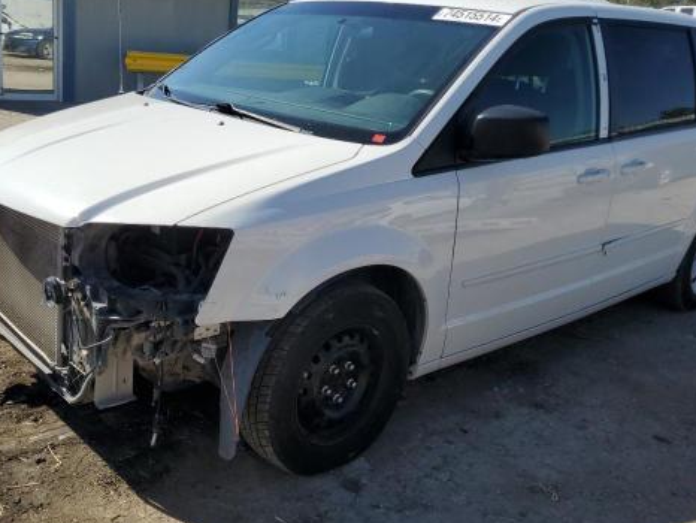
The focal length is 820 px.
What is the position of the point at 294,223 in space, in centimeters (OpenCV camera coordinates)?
(-19, -14, 296)

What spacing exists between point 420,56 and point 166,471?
2.16 meters

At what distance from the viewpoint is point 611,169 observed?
4420 mm

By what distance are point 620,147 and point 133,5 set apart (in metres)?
11.9

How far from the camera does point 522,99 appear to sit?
390 cm

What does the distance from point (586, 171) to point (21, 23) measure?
1169 centimetres

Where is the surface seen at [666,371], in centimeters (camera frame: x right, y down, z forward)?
(192, 66, 503)

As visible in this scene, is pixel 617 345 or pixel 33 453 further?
pixel 617 345

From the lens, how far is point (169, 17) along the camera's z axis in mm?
15028

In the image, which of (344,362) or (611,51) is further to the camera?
(611,51)

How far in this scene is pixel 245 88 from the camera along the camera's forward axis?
406 cm

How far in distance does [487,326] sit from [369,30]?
1.58 m

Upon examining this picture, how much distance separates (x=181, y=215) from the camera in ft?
9.10

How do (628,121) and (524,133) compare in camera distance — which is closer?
(524,133)

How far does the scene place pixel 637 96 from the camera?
472 centimetres

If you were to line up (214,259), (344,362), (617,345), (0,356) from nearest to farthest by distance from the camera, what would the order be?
(214,259)
(344,362)
(0,356)
(617,345)

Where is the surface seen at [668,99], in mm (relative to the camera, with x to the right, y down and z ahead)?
(1940, -983, 5030)

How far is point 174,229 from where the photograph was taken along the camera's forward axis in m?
2.93

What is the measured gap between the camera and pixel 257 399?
3111 millimetres

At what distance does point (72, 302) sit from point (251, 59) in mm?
1905

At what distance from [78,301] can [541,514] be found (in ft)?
6.68

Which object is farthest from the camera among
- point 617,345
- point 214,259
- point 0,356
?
point 617,345

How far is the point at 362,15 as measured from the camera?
4227 mm
